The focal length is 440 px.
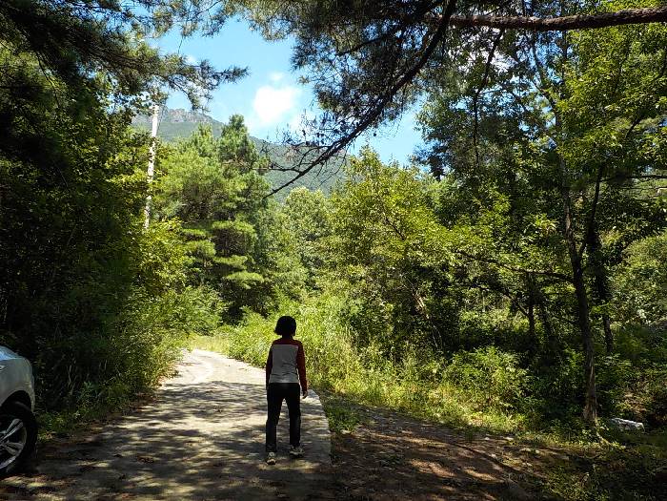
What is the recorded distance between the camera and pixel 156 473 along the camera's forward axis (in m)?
4.33

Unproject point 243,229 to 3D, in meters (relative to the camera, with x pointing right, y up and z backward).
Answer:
(-6.35, 1.48, -30.83)

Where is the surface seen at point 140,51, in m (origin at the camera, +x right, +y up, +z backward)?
(-3.24, 3.35, -7.34)

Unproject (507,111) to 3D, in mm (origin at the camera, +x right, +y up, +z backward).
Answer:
(4845, 3876, -12180)

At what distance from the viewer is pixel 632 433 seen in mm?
8953

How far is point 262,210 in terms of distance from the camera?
3522cm

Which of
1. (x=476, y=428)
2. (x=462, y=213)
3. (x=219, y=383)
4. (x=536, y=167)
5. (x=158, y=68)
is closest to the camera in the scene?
(x=158, y=68)

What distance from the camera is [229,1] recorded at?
6.65 m

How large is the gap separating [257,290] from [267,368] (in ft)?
96.7

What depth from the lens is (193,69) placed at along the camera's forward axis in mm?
7582

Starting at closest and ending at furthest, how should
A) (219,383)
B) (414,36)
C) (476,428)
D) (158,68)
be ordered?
(414,36)
(158,68)
(476,428)
(219,383)

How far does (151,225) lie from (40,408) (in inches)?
308

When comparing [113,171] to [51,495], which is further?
[113,171]

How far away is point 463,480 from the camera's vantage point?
4.79 metres

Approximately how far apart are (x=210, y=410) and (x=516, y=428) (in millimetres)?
6799

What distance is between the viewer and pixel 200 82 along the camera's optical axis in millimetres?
7703

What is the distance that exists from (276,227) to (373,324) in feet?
82.2

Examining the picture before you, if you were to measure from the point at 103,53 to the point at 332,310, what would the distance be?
1197 cm

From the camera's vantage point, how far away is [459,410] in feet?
33.9

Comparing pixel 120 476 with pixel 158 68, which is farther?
pixel 158 68

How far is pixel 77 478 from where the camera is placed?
408 cm

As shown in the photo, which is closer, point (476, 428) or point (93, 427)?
point (93, 427)

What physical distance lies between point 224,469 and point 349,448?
5.73 feet
